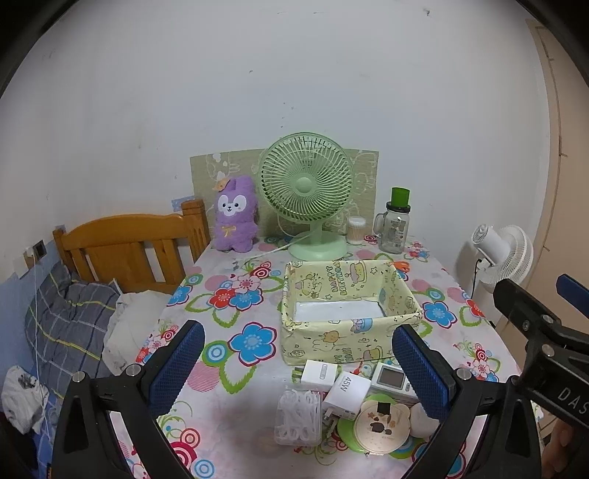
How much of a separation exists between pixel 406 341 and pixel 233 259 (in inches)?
22.44

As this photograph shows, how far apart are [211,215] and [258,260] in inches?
10.08

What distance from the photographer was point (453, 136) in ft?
1.874

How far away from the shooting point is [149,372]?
0.206 ft

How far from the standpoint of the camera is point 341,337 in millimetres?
278

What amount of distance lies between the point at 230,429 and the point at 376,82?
873 mm

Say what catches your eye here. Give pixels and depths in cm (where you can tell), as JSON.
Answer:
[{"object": "yellow cartoon-print fabric box", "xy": [342, 331], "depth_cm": 27.3}, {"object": "bed", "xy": [74, 313]}, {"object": "round beige compact", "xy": [383, 423], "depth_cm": 21.0}, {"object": "cotton-swab tub", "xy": [356, 230], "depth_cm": 66.0}, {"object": "green desk fan", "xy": [307, 199], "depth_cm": 47.7}, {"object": "small grey-white puck", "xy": [422, 421], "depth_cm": 20.1}]

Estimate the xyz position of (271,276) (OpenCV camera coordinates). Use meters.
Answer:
(-0.060, 0.044, 0.541)

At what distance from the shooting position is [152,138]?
1.862 feet

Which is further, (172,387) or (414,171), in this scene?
(414,171)

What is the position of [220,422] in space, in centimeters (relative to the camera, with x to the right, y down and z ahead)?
(-10.2, 22.0, 23.2)

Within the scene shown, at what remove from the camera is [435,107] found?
52.7 centimetres

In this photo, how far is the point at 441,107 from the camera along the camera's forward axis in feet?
1.720

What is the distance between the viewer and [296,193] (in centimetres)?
47.2

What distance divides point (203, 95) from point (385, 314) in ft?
2.497

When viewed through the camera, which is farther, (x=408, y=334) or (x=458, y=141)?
(x=458, y=141)

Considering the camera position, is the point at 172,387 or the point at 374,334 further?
the point at 374,334

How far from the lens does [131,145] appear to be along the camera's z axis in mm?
566
